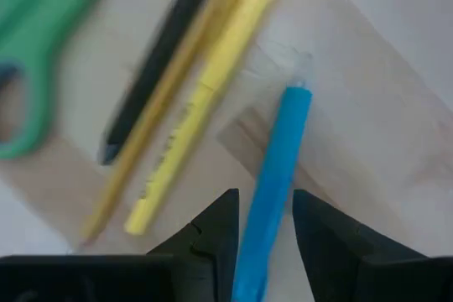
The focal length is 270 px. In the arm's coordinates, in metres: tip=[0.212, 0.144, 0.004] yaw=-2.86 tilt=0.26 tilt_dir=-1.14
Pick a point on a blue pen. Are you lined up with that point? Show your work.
Blue pen: pixel (276, 175)
Spot straight below the gripper: (265, 192)
Offset right in the picture: about 0.004 m
Offset up in the picture: about 0.008 m
Picture right, in the arm's axes = (cos(yaw), sin(yaw)) = (cos(-2.86), sin(-2.86)) = (-0.961, -0.278)
Picture up, in the arm's axes = (-sin(yaw), cos(yaw)) = (0.278, -0.961)
Move = offset right * picture right + offset up * picture up = 0.004 * (-0.961, -0.278) + 0.008 * (0.278, -0.961) = (-0.002, -0.009) m
Goal = tip + move = (0.212, 0.144) + (-0.002, -0.009) = (0.210, 0.135) m
Distance to move = sqrt((-0.002)^2 + (-0.009)^2) = 0.009 m
Lined up (within 0.02 m)? 0.009 < 0.02, so yes
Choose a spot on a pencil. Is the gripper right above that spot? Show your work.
Pencil: pixel (183, 59)
Spot straight below the gripper: (265, 192)
Offset right in the picture: about -0.037 m
Offset up in the picture: about 0.059 m
Picture right, in the arm's axes = (cos(yaw), sin(yaw)) = (cos(-2.86), sin(-2.86)) = (-0.961, -0.278)
Picture up, in the arm's axes = (-sin(yaw), cos(yaw)) = (0.278, -0.961)
Move = offset right * picture right + offset up * picture up = -0.037 * (-0.961, -0.278) + 0.059 * (0.278, -0.961) = (0.052, -0.046) m
Goal = tip + move = (0.212, 0.144) + (0.052, -0.046) = (0.264, 0.098) m
Distance to move = sqrt(0.052^2 + (-0.046)^2) = 0.069 m
Lined up (within 0.02 m)? 0.069 >= 0.02, so no
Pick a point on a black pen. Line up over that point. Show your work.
Black pen: pixel (164, 51)
Spot straight below the gripper: (265, 192)
Offset right in the picture: about -0.045 m
Offset up in the picture: about 0.063 m
Picture right, in the arm's axes = (cos(yaw), sin(yaw)) = (cos(-2.86), sin(-2.86)) = (-0.961, -0.278)
Picture up, in the arm's axes = (-sin(yaw), cos(yaw)) = (0.278, -0.961)
Move = offset right * picture right + offset up * picture up = -0.045 * (-0.961, -0.278) + 0.063 * (0.278, -0.961) = (0.061, -0.048) m
Goal = tip + move = (0.212, 0.144) + (0.061, -0.048) = (0.273, 0.096) m
Distance to move = sqrt(0.061^2 + (-0.048)^2) = 0.078 m
Lined up to begin with (within 0.02 m)? 0.078 >= 0.02, so no
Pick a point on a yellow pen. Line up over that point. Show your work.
Yellow pen: pixel (231, 44)
Spot straight below the gripper: (265, 192)
Offset right in the picture: about -0.015 m
Offset up in the picture: about 0.064 m
Picture right, in the arm's axes = (cos(yaw), sin(yaw)) = (cos(-2.86), sin(-2.86)) = (-0.961, -0.278)
Picture up, in the arm's axes = (-sin(yaw), cos(yaw)) = (0.278, -0.961)
Move = offset right * picture right + offset up * picture up = -0.015 * (-0.961, -0.278) + 0.064 * (0.278, -0.961) = (0.032, -0.057) m
Goal = tip + move = (0.212, 0.144) + (0.032, -0.057) = (0.244, 0.087) m
Distance to move = sqrt(0.032^2 + (-0.057)^2) = 0.065 m
Lined up to begin with (within 0.02 m)? 0.065 >= 0.02, so no
